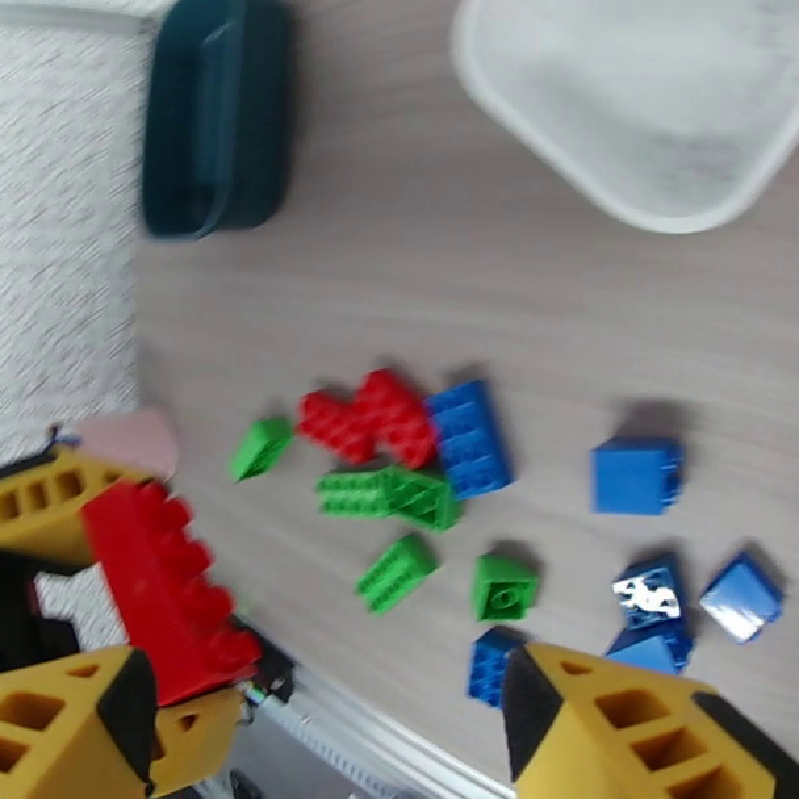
In the left-right direction, the small red studded plastic brick at (333,422) is displaced from the claw by 5 mm to the left.
Right now, the red lego at (175,614) is 60 mm from the gripper tips.
Relative to the camera, the small red studded plastic brick at (333,422) sits at a depth of 391 mm.
